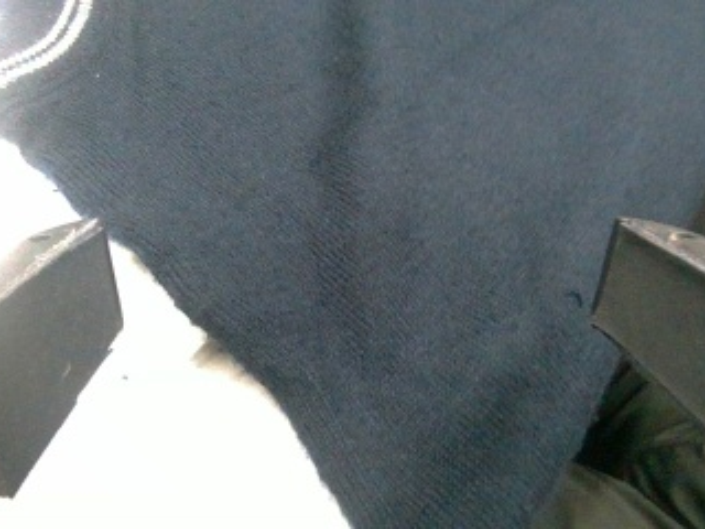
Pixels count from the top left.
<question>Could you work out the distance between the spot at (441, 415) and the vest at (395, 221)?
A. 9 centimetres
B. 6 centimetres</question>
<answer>B.</answer>
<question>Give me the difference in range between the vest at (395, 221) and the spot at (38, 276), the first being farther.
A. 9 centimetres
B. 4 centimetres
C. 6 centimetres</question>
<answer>A.</answer>
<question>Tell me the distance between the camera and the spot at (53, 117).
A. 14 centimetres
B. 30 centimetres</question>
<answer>A.</answer>
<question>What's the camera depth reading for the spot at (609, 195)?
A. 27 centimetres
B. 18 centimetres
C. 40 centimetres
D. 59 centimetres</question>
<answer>B.</answer>
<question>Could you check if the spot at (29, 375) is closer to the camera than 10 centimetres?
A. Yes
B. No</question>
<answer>A.</answer>
